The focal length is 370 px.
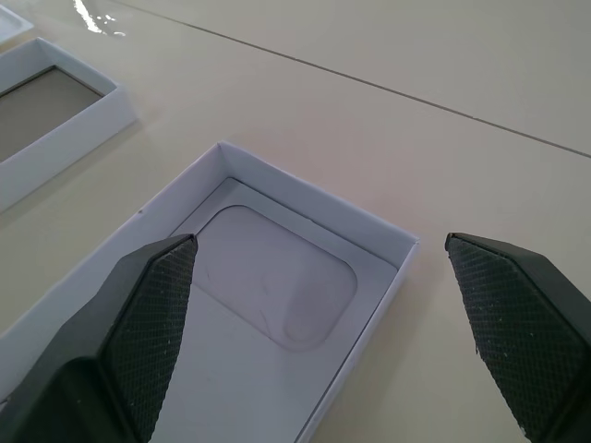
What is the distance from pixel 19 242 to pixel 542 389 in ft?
0.742

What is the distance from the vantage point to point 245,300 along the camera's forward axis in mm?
164

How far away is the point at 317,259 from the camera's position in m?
0.173

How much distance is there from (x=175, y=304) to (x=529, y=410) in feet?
0.242

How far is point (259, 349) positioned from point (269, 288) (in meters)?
0.028

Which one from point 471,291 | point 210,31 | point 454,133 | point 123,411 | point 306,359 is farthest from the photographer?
point 210,31

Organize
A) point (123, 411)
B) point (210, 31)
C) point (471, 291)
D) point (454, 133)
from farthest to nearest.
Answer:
point (210, 31) → point (454, 133) → point (471, 291) → point (123, 411)

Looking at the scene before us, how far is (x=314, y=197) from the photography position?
0.168 meters

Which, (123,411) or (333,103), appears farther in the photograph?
(333,103)

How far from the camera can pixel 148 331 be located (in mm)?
68

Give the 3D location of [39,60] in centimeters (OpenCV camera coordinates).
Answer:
(-19.7, -12.6, 28.2)

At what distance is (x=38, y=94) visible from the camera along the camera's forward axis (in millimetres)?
266

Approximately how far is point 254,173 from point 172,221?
4.8 centimetres

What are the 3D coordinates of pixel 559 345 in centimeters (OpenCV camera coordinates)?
(4.6, 2.1, 6.1)

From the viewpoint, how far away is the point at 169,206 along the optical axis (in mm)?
180

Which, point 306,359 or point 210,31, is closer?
point 306,359

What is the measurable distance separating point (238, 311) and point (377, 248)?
68mm

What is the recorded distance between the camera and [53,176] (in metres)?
0.217

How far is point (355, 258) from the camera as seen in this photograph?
17.0 cm

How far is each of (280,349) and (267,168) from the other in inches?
3.29

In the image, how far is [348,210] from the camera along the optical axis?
0.159 meters

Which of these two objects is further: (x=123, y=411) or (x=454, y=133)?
(x=454, y=133)

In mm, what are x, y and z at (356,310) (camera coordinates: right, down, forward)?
(29, 39, 157)
